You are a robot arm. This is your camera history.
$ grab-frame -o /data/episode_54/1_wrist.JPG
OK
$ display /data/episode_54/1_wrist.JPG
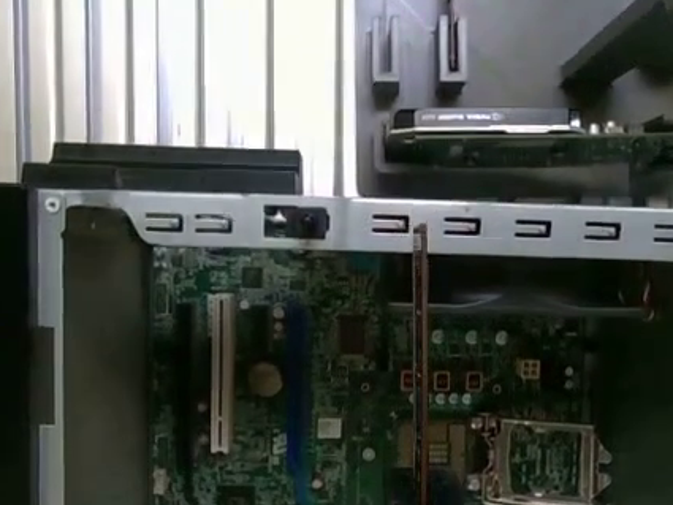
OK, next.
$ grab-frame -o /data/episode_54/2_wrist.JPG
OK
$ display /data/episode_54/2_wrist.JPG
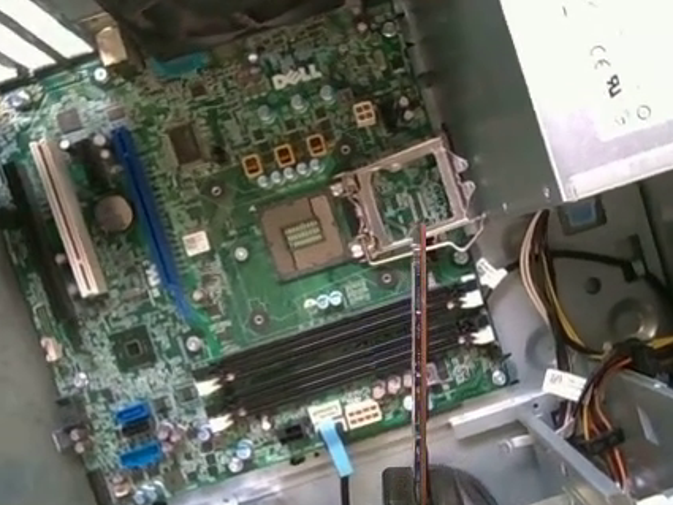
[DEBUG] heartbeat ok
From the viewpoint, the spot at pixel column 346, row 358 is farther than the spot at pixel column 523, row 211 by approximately 9.0 cm.
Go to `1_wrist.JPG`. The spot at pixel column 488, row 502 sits 34.2 cm from the camera.
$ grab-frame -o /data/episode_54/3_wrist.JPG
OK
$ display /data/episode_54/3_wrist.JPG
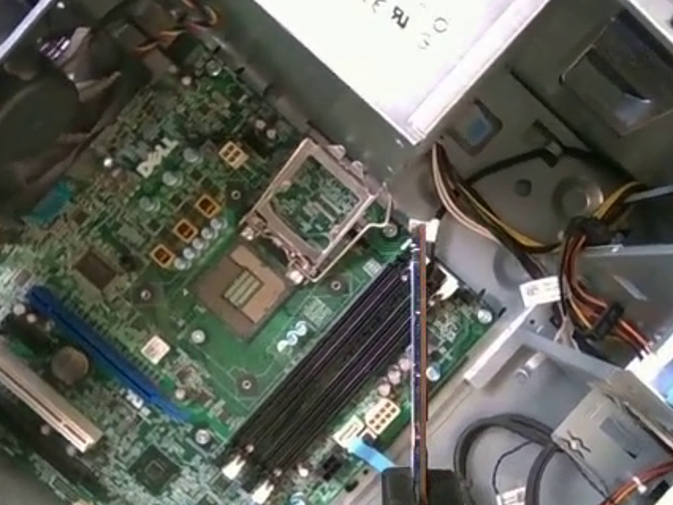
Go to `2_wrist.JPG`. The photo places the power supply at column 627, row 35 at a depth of 20.7 cm.
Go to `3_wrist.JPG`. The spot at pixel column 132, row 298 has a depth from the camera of 35.4 cm.
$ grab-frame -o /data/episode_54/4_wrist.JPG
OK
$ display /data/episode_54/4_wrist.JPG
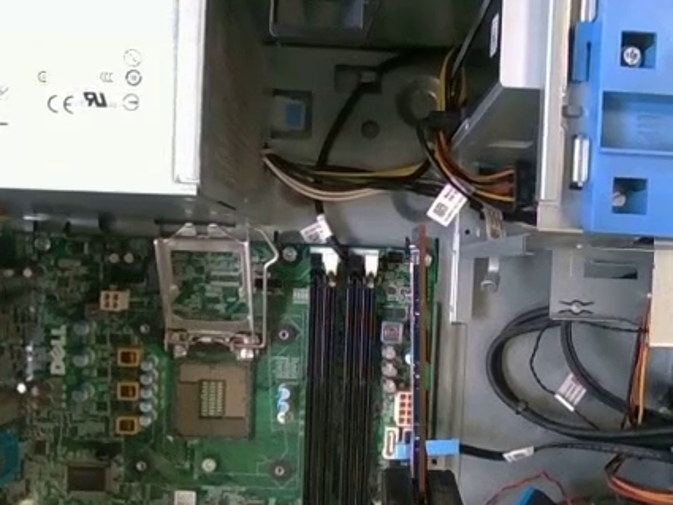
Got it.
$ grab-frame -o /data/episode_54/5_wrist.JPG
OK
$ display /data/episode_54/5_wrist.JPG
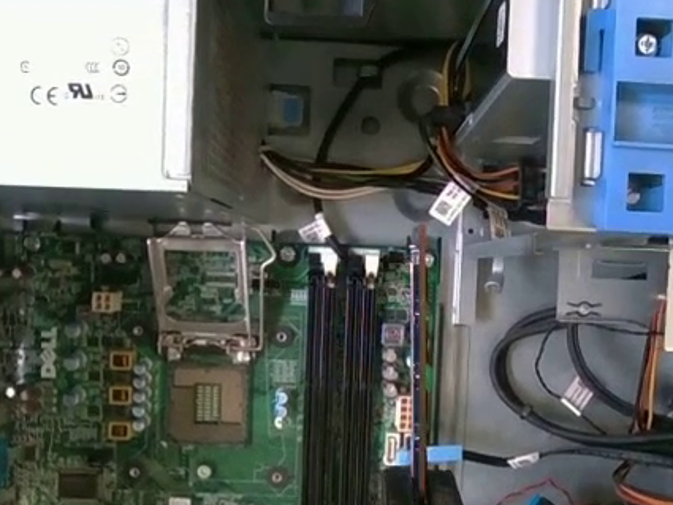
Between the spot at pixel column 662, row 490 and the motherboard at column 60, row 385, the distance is 33.2 cm.
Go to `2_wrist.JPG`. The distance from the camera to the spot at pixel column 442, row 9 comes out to 28.4 cm.
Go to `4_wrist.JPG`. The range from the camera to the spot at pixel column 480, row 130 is 25.3 cm.
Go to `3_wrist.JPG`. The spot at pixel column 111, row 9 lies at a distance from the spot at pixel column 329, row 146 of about 11.5 cm.
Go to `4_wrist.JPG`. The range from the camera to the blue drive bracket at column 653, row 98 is 18.5 cm.
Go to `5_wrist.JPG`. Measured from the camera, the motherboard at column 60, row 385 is 33.1 cm away.
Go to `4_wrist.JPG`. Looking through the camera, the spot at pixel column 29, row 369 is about 34.2 cm away.
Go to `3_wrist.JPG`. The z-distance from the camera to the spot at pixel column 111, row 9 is 28.6 cm.
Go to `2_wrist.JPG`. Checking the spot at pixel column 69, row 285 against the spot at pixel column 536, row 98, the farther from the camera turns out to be the spot at pixel column 69, row 285.
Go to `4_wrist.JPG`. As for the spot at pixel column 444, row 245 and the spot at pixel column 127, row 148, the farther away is the spot at pixel column 444, row 245.
